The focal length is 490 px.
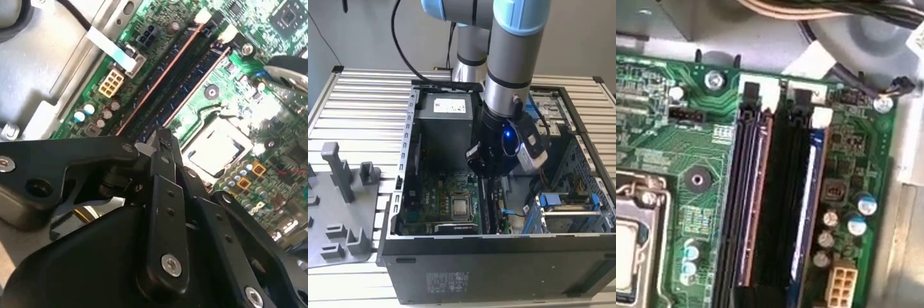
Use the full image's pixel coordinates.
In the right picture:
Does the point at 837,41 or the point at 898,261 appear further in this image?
the point at 898,261

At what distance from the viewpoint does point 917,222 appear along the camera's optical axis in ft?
0.79

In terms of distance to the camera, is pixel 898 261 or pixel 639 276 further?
pixel 898 261

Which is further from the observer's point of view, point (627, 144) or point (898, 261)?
point (898, 261)

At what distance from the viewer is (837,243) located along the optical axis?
215mm

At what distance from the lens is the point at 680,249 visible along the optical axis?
21.5 cm

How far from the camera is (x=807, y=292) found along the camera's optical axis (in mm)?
215

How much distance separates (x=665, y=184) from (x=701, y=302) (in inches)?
2.26

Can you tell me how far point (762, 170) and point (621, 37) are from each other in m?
0.08

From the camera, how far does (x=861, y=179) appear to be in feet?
0.71

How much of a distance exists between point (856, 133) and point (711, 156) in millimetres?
63

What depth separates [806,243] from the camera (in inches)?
7.66

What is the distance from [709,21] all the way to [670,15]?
0.07 m

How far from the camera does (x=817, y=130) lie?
196mm

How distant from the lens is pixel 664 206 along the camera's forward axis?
20.9 cm

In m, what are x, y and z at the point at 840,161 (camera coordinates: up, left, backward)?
(-0.003, -0.030, -0.215)

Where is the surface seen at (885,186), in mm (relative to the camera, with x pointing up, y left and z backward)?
(-15, -52, -227)

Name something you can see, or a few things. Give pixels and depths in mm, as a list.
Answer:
- green motherboard [628,114]: 205 mm
- ram [753,210]: 198 mm
